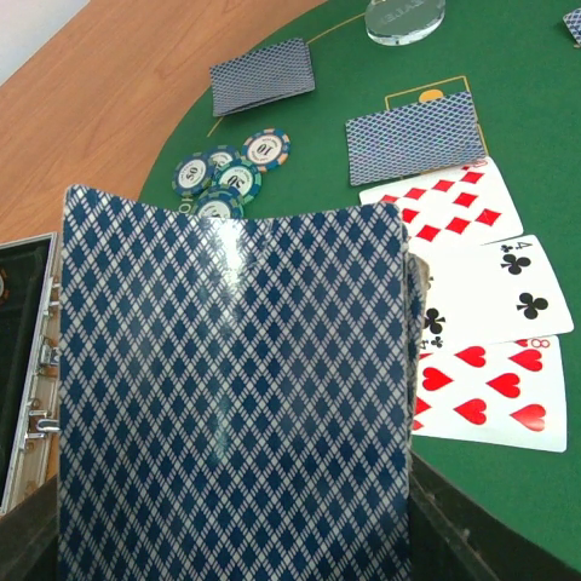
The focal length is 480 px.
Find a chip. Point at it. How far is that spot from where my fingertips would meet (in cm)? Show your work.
Where the fingertips would meet: at (244, 465), depth ≈ 9.5 cm
Chip: at (268, 148), depth ≈ 36.8 cm
Forward = object depth − fingertip depth = 36.8 − 9.5 = 27.3 cm
Right of the fingertips ≈ 2.2 cm
Down from the fingertips ≈ -14.6 cm
Total distance = √(forward² + right² + down²) = √(27.3² + 2.2² + (-14.6)²) = 31.0 cm
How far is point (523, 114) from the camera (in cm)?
30.7
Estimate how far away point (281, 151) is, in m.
0.362
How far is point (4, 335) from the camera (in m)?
0.386
